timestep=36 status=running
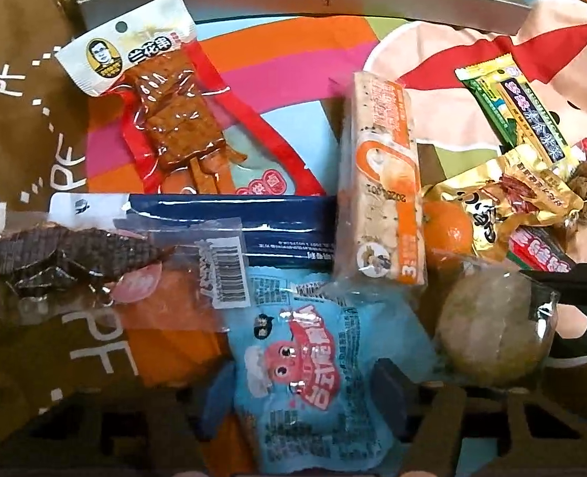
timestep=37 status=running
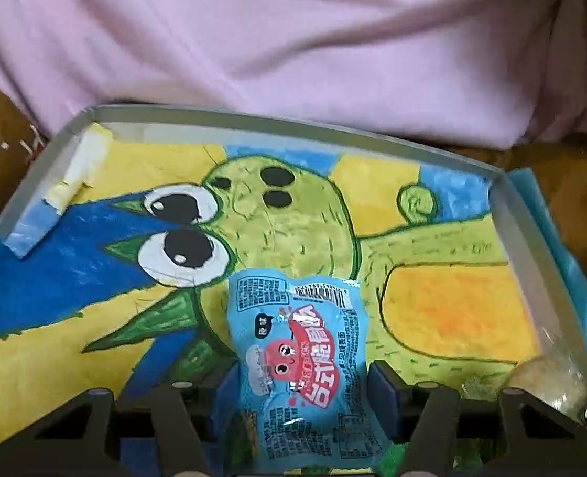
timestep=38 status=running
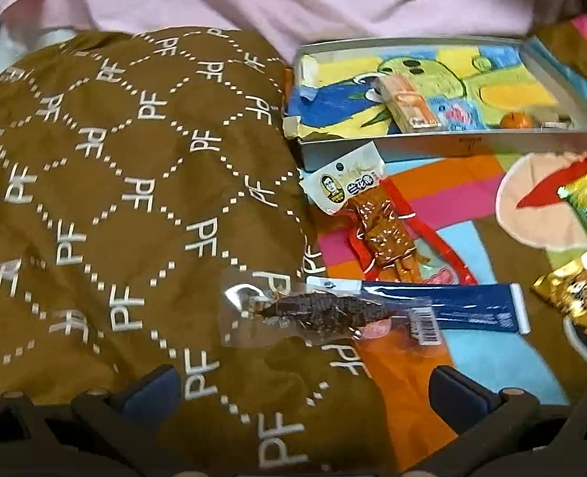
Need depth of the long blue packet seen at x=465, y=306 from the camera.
266 millimeters
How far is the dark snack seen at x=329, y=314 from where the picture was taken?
239 millimeters
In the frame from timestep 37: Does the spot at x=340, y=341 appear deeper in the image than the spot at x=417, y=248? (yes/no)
no
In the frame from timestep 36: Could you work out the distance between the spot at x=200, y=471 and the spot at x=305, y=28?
260 millimeters
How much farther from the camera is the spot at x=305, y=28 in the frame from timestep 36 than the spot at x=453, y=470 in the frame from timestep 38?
182 millimeters
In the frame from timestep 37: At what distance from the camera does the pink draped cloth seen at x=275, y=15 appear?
265 millimeters
